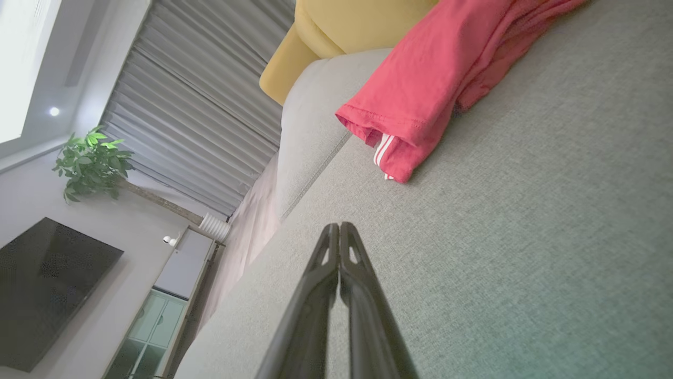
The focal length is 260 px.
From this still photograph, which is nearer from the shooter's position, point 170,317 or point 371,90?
point 371,90

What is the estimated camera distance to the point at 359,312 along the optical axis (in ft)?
0.217

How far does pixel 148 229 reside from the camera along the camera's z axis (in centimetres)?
297.1

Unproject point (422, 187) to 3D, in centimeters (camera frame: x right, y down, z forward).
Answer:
(7.1, -1.9, 21.2)

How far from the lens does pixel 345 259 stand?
8.3 centimetres

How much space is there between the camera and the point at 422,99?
0.208 meters

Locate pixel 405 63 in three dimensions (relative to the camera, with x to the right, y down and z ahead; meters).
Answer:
(0.063, -0.135, 0.236)

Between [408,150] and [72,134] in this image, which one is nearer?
[408,150]

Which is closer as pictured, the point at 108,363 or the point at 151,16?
the point at 108,363

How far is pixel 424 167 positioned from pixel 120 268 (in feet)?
10.333

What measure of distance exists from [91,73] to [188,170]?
1.557m

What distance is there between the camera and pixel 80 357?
1751 millimetres

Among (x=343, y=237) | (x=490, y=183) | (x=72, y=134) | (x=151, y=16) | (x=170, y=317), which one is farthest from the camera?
(x=72, y=134)

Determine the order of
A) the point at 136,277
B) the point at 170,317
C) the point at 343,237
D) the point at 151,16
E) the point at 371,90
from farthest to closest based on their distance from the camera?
the point at 151,16 > the point at 136,277 > the point at 170,317 > the point at 371,90 > the point at 343,237

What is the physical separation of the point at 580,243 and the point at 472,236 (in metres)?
0.052

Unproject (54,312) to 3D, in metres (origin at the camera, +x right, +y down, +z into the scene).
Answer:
(-2.087, 0.756, 1.796)

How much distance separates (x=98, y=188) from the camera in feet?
9.281

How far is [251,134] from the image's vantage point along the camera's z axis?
364.5cm

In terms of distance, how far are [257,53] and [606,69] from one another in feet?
12.301

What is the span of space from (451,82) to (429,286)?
150 millimetres

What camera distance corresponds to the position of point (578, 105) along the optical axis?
149 millimetres

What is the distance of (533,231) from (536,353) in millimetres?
61

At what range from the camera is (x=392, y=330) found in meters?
0.060
